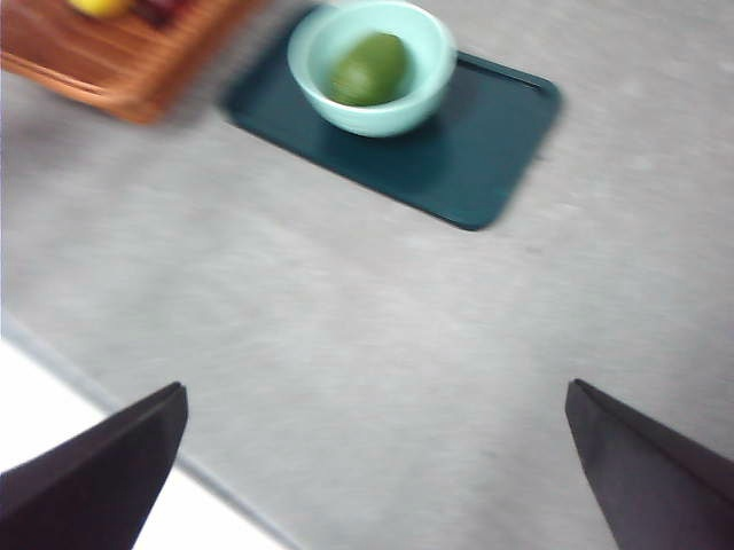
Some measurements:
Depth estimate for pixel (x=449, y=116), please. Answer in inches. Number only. 17.4
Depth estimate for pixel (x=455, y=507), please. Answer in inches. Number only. 12.1
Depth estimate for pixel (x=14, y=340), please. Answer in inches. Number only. 15.0
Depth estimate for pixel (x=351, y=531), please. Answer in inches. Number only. 12.0
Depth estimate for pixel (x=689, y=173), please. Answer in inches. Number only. 15.8
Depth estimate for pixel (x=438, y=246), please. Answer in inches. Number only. 15.3
